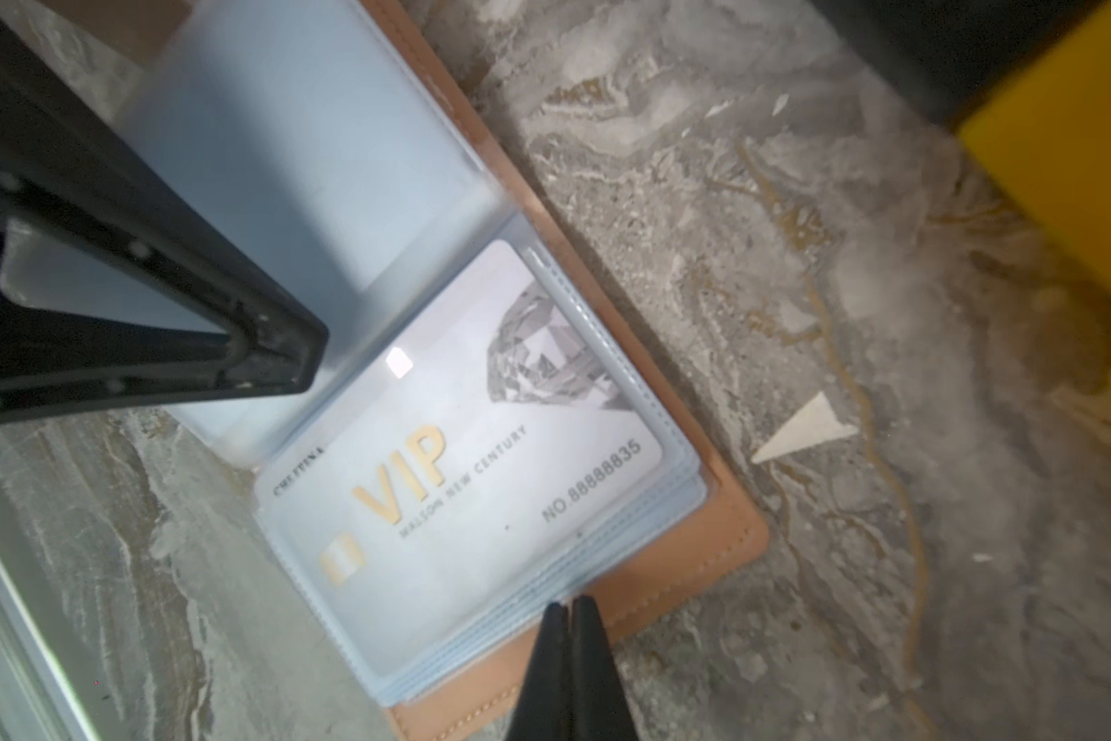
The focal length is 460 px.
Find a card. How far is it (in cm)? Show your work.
Location: (484, 444)
Edge pixels: (368, 368), (533, 575)
Apparent size = √((533 − 368)² + (575 − 368)²) = 265 px
Real size ≈ 5.7 cm
Depth = focal length × real size / apparent size = 460 × 5.7 / 265 = 9.9 cm
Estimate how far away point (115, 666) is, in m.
0.150
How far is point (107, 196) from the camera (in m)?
0.067
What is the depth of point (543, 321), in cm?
9.6
